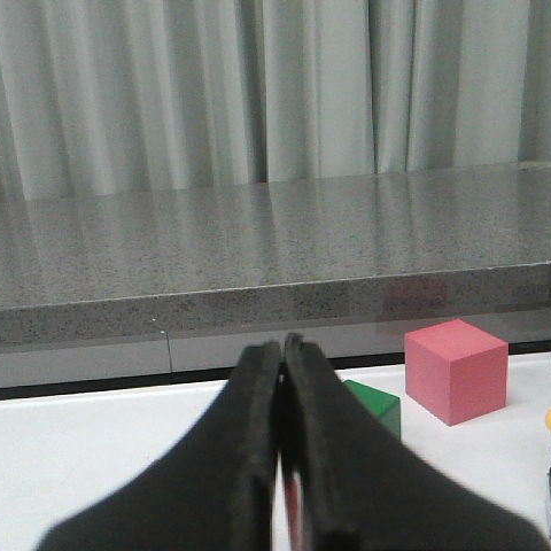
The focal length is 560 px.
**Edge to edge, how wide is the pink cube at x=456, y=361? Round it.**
Maybe 8 cm.

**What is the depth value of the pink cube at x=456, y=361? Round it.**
Somewhere near 45 cm.

